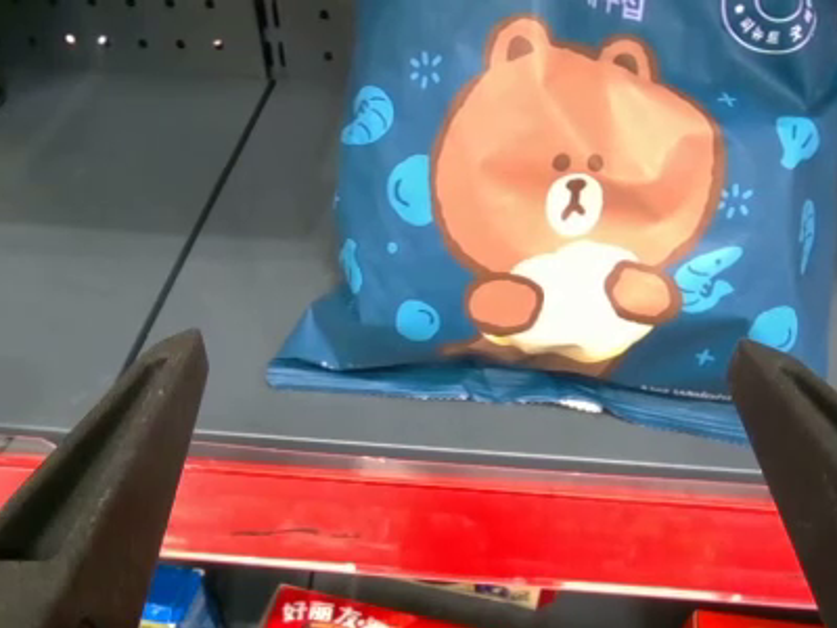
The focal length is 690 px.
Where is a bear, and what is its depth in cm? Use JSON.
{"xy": [595, 189], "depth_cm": 17.4}
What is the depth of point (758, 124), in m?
0.176
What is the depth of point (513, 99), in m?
0.168
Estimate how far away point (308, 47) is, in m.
0.374
